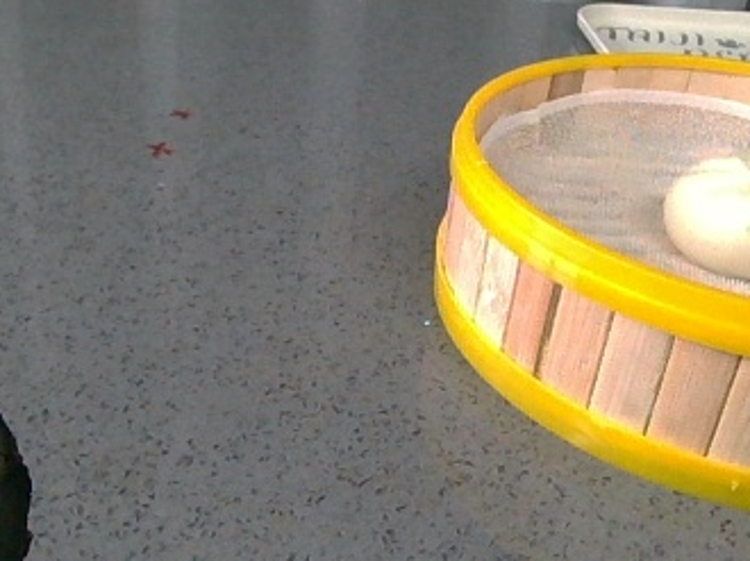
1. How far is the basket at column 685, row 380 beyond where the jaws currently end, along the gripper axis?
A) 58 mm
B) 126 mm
B)
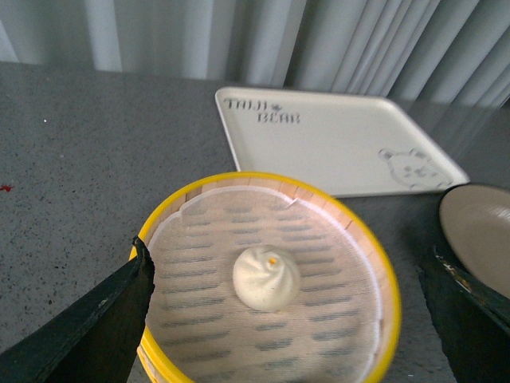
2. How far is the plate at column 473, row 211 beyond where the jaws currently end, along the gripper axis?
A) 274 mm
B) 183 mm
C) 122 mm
A)
